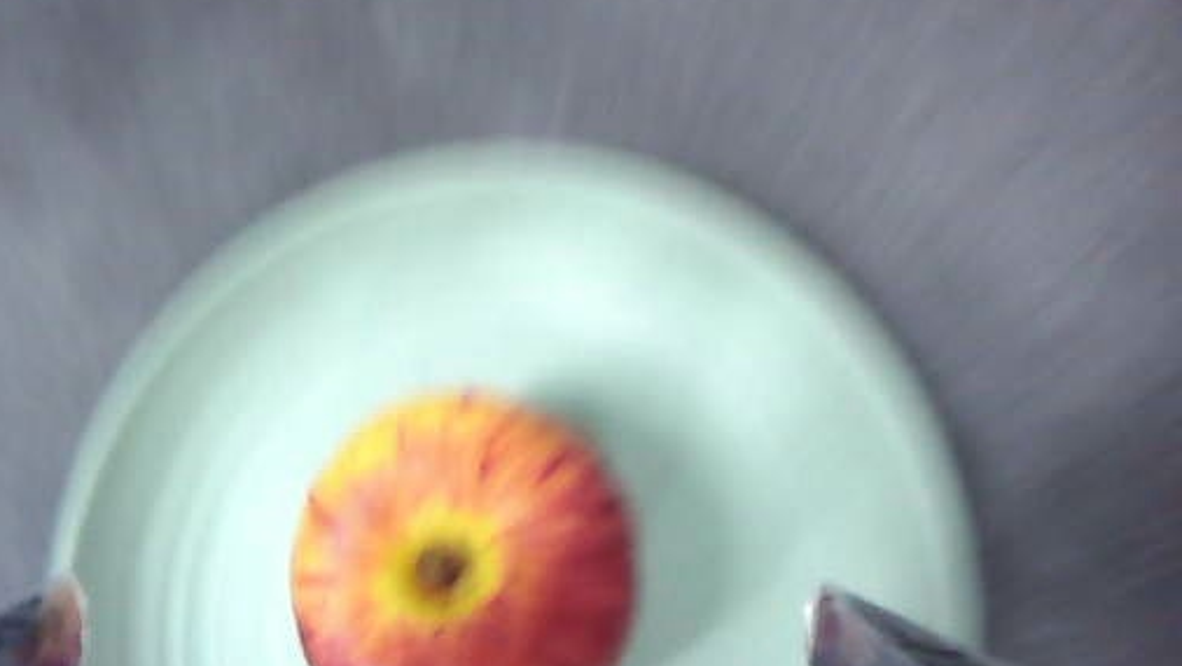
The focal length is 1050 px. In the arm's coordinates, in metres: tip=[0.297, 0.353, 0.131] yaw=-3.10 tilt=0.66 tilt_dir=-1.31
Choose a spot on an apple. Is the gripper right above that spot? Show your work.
Apple: pixel (463, 543)
Where the gripper would land: (493, 636)
Offset right in the image ≈ -0.004 m
Offset up in the image ≈ 0.016 m
Image right, in the arm's axes = (cos(yaw), sin(yaw)) = (cos(-3.10), sin(-3.10)) = (-0.999, -0.042)
Image up, in the arm's axes = (-sin(yaw), cos(yaw)) = (0.042, -0.999)
Move = offset right · image right + offset up · image up = -0.004 · (-0.999, -0.042) + 0.016 · (0.042, -0.999) = (0.005, -0.016) m
Target = tip + move = (0.297, 0.353) + (0.005, -0.016) = (0.302, 0.337) m
Length of the move = √(0.005² + (-0.016)²) = 0.017 m
Lined up (within 0.02 m)? 0.017 < 0.02, so yes
